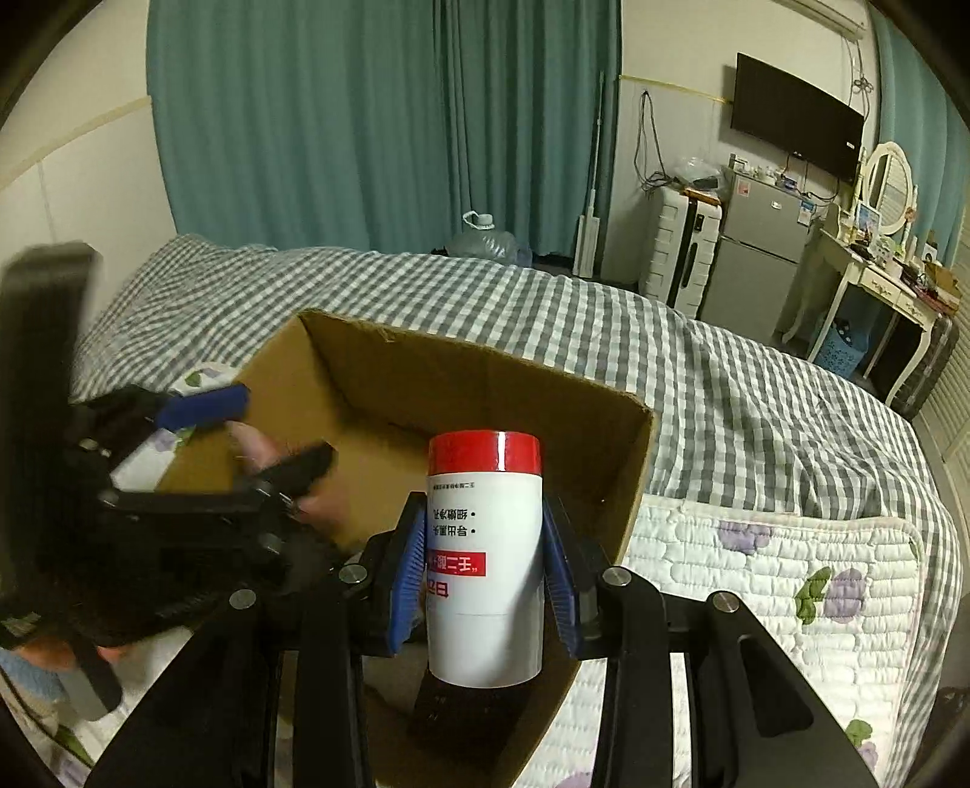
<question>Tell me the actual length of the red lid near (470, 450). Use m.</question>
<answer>0.030 m</answer>
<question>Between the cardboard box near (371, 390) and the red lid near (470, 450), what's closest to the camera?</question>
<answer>the red lid</answer>
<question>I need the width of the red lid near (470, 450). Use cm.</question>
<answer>1.1 cm</answer>
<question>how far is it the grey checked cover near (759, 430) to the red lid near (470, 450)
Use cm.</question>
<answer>26.6 cm</answer>
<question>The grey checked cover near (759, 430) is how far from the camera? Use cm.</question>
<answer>23.9 cm</answer>
